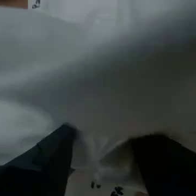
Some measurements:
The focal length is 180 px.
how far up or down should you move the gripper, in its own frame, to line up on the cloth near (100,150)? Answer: Down by 0.2 inches
